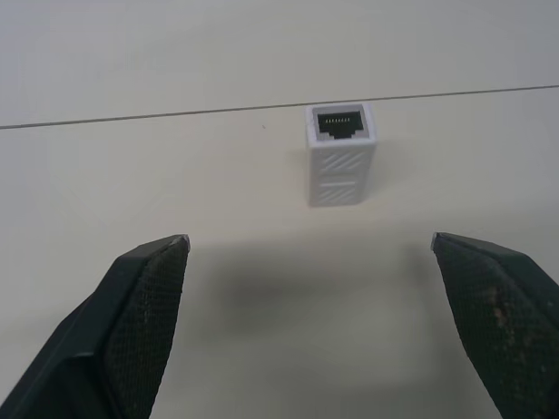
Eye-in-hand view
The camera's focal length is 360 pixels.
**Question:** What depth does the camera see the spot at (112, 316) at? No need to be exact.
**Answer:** I'd estimate 6 centimetres.

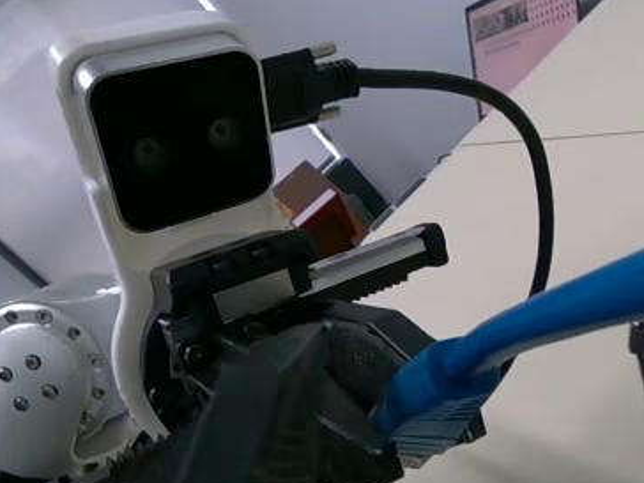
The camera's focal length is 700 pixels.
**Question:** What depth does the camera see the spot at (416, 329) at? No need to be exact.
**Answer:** I'd estimate 14 centimetres.

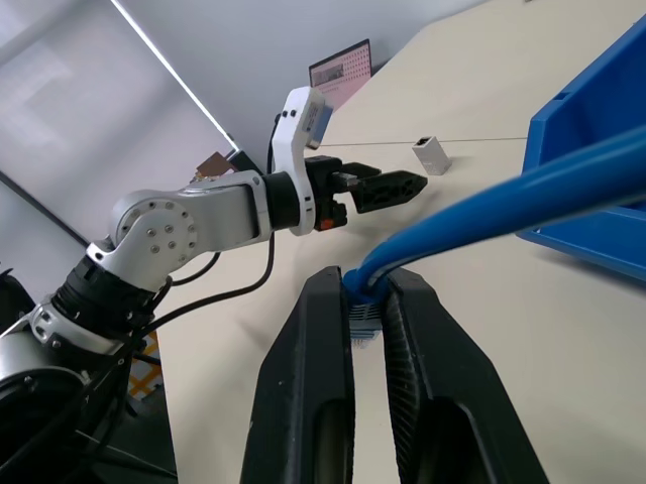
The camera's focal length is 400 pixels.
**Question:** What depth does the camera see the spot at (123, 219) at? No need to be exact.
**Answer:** I'd estimate 25 centimetres.

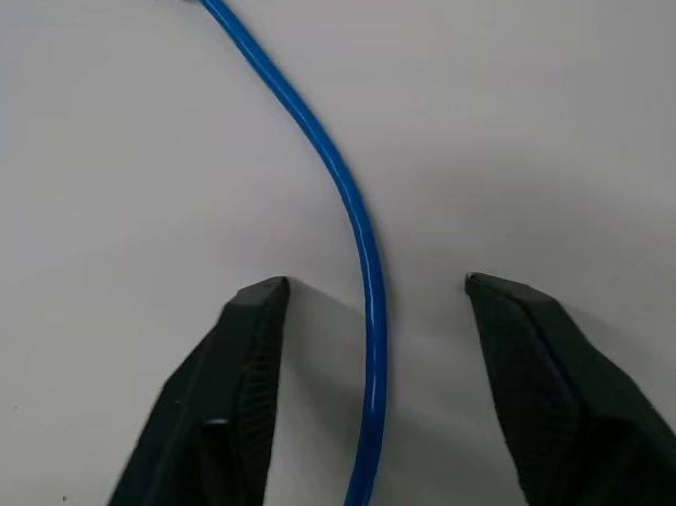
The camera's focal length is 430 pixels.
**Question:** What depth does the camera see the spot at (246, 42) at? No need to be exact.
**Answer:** I'd estimate 11 centimetres.

